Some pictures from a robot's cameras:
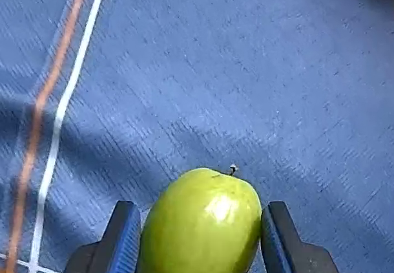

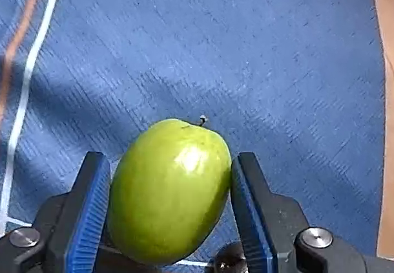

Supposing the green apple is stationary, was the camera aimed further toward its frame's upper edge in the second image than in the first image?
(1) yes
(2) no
(2) no
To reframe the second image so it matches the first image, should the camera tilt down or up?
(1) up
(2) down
(1) up
